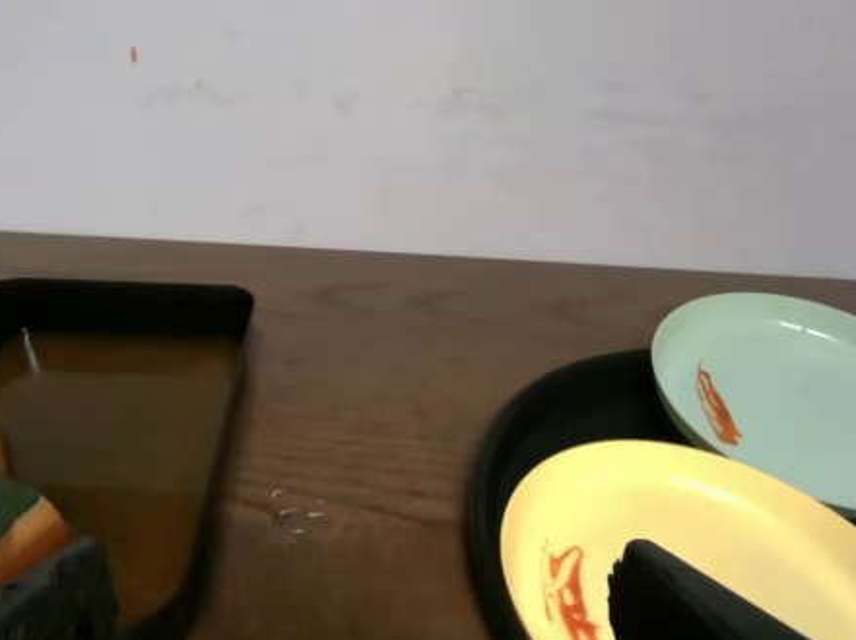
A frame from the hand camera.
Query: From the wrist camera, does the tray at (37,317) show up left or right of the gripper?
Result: Left.
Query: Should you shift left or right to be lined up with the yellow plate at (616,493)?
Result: Right.
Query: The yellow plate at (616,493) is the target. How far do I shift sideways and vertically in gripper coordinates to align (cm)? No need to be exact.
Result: 13 cm to the right / 14 cm down.
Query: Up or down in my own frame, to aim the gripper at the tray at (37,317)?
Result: Down.
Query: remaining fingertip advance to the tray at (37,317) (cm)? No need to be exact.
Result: Around 34 cm.
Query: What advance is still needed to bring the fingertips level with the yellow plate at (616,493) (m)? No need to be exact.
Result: Around 0.20 m.
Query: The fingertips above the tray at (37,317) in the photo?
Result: No.
